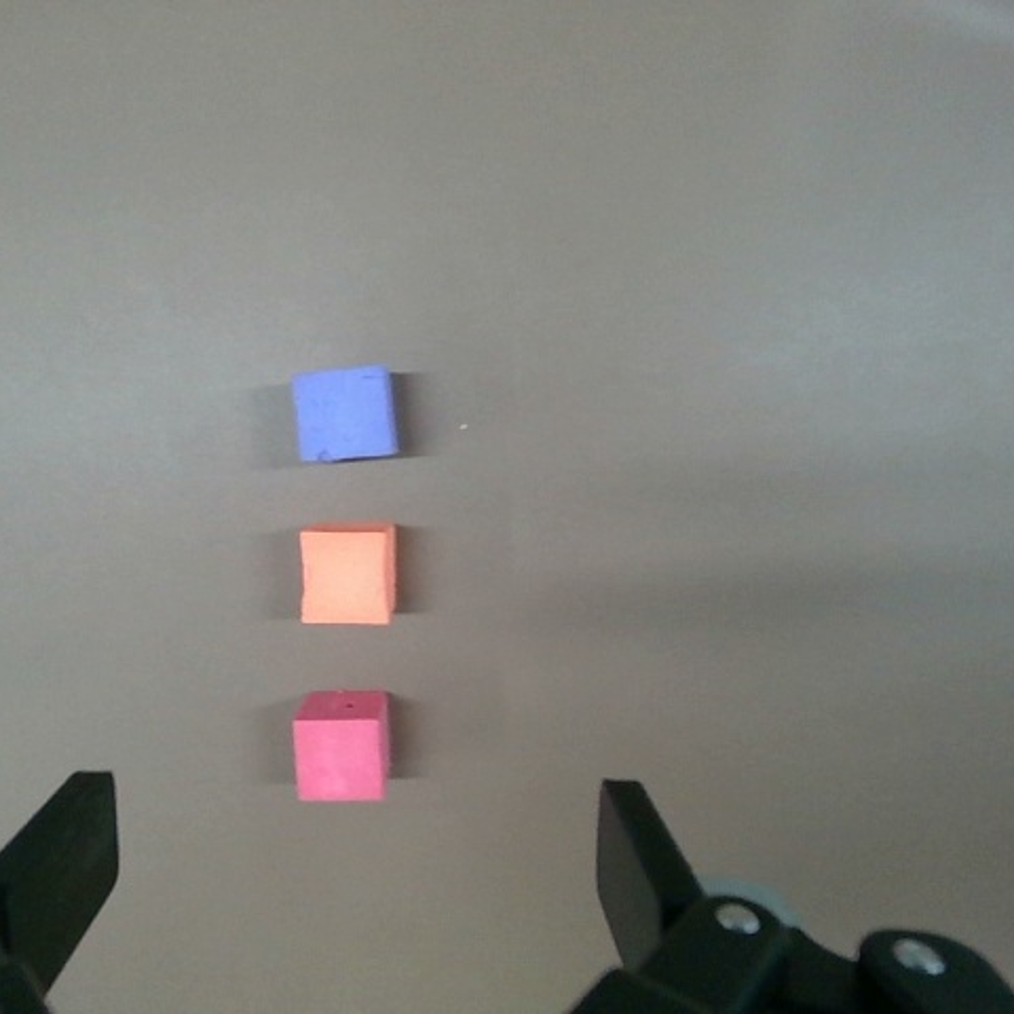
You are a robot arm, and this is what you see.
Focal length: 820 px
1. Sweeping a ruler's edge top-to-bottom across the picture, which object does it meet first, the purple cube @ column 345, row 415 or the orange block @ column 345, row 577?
the purple cube
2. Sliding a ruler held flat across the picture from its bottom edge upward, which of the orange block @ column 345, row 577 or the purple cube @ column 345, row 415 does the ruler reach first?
the orange block
